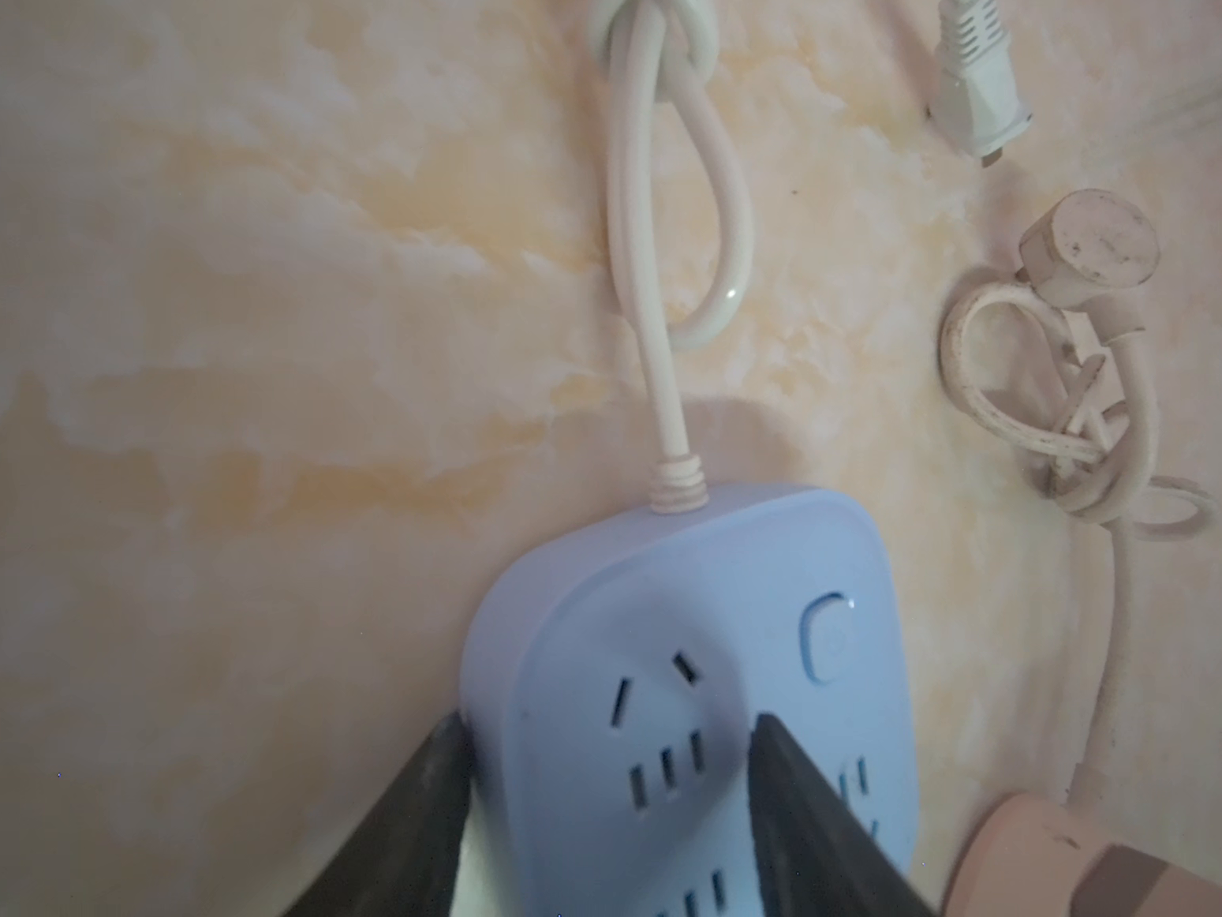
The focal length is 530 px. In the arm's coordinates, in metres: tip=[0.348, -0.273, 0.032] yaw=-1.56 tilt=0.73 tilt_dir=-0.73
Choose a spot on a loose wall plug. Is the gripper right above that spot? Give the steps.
Loose wall plug: pixel (973, 92)
Spot straight below the gripper: (608, 742)
Gap right in the image ≈ 0.137 m
Gap up in the image ≈ 0.159 m
Image right, in the arm's axes = (cos(yaw), sin(yaw)) = (cos(-1.56), sin(-1.56)) = (0.011, -1.000)
Image up, in the arm's axes = (-sin(yaw), cos(yaw)) = (1.000, 0.011)
Move = gap right × image right + gap up × image up = 0.137 × (0.011, -1.000) + 0.159 × (1.000, 0.011) = (0.161, -0.135) m
Goal = tip + move = (0.348, -0.273) + (0.161, -0.135) = (0.509, -0.408) m
Distance to move = √(0.161² + (-0.135)²) = 0.210 m
Lined up (within 0.02 m)? 0.210 ≥ 0.02, so no
